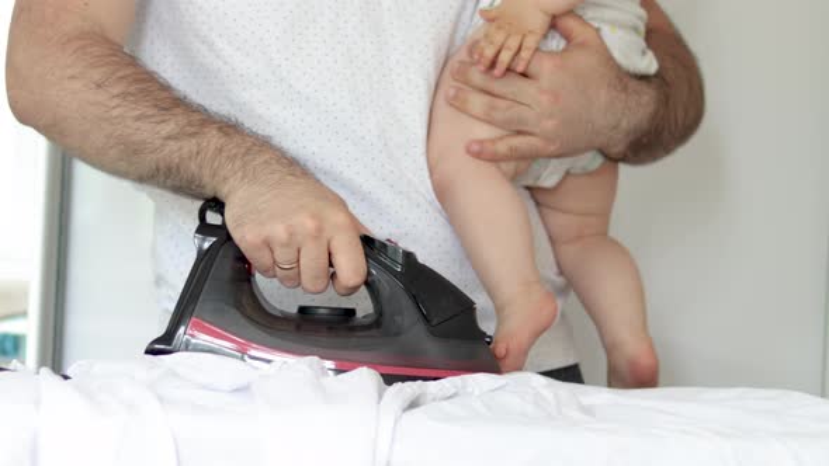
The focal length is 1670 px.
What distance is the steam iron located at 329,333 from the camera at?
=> Approx. 1.37 m.
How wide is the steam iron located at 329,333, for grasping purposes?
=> Approx. 0.11 m.
